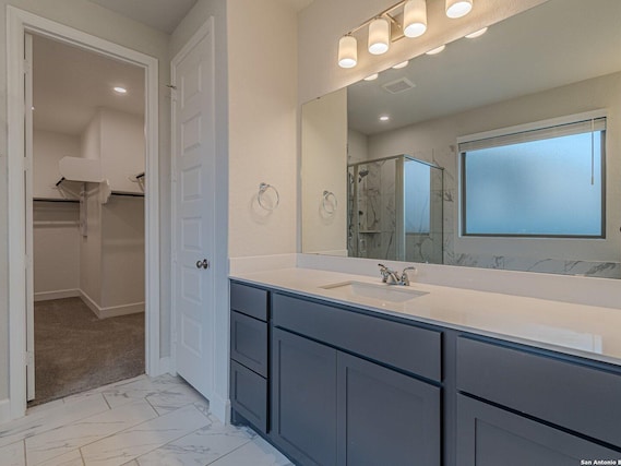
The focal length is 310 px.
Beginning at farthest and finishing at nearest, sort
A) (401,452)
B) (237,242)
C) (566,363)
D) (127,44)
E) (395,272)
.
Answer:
(127,44) > (237,242) > (395,272) > (401,452) > (566,363)

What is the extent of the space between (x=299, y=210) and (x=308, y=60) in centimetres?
103

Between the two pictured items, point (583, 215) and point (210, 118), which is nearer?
point (583, 215)

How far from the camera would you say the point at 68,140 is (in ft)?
16.9

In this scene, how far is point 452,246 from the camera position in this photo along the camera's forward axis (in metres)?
1.49

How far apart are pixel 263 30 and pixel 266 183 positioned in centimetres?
98

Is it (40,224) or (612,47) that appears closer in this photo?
(612,47)

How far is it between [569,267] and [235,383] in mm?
1736

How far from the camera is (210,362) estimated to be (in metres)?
2.03

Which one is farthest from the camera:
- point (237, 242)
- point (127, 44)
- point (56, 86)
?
point (56, 86)

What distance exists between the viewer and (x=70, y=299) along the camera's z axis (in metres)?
5.00

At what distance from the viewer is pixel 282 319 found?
1498mm

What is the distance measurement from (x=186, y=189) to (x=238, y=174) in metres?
0.63

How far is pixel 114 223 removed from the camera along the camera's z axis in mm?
4071

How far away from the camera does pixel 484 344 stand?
838mm

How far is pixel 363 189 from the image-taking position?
192cm

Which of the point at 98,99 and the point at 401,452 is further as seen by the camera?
the point at 98,99

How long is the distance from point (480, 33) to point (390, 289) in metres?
1.24

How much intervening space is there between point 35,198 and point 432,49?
18.6ft

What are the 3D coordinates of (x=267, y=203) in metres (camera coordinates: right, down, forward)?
(-0.28, -0.20, 2.08)

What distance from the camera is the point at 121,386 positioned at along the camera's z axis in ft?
7.63

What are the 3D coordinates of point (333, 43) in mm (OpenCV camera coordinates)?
(149, -1205, 1971)

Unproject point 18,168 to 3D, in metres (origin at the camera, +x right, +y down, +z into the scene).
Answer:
(-1.76, -0.39, 1.97)
